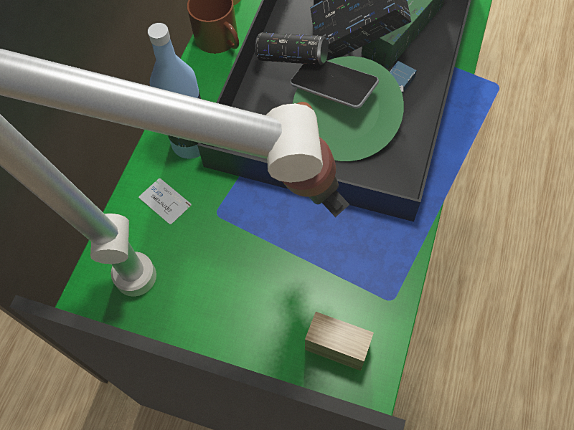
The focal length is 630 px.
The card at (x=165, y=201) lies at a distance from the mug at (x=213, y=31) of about 360 mm.
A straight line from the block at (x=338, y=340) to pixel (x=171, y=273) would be 319 mm long.
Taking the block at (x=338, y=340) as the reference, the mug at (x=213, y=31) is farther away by 285 mm.
